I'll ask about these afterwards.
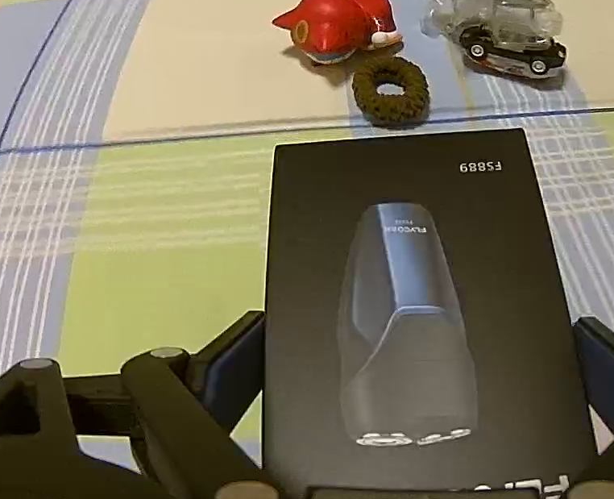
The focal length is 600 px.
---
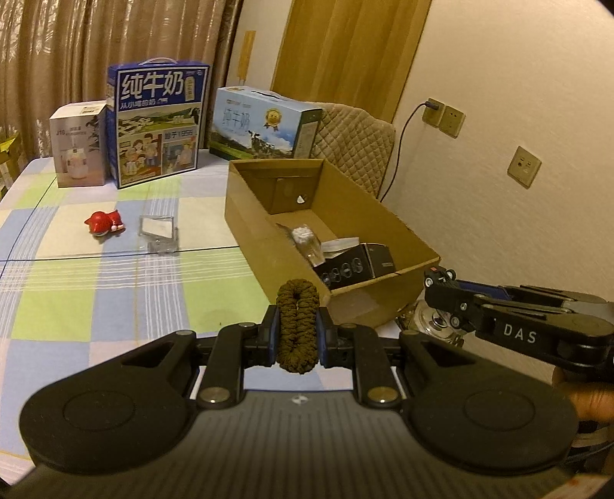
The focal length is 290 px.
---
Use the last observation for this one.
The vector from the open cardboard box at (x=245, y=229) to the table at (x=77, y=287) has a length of 11.7 in.
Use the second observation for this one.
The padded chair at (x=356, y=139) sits 36.7 in from the camera.
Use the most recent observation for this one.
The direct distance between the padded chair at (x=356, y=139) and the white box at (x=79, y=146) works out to 33.1 in.
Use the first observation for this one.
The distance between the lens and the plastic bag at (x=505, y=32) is 12.6 in.
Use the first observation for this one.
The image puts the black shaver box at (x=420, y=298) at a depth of 5.2 in.
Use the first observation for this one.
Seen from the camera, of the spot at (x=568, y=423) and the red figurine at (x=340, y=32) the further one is the red figurine at (x=340, y=32).
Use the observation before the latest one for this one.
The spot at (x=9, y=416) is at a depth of 3.4 in.
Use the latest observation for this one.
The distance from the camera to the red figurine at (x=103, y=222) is 16.5 in.
